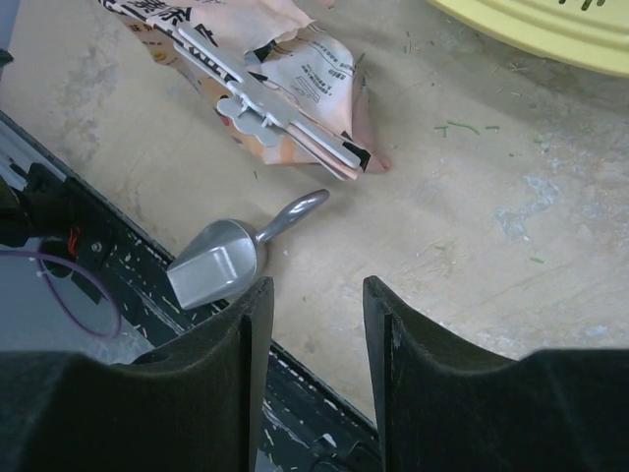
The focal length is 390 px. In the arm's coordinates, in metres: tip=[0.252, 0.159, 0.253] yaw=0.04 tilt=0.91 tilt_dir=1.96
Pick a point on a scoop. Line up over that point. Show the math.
Scoop: pixel (223, 260)
Spot straight below the gripper: (423, 244)
Gap right in the image ≈ -0.233 m
Gap up in the image ≈ -0.025 m
Image right, in the arm's axes = (cos(yaw), sin(yaw)) = (cos(0.04), sin(0.04)) = (0.999, 0.040)
Image up, in the arm's axes = (-sin(yaw), cos(yaw)) = (-0.040, 0.999)
Move = gap right * image right + gap up * image up = -0.233 * (0.999, 0.040) + (-0.025) * (-0.040, 0.999) = (-0.232, -0.034) m
Goal = tip + move = (0.252, 0.159) + (-0.232, -0.034) = (0.020, 0.125) m
Distance to move = sqrt((-0.232)^2 + (-0.034)^2) = 0.234 m
Already lined up (within 0.02 m)? 0.234 >= 0.02, so no
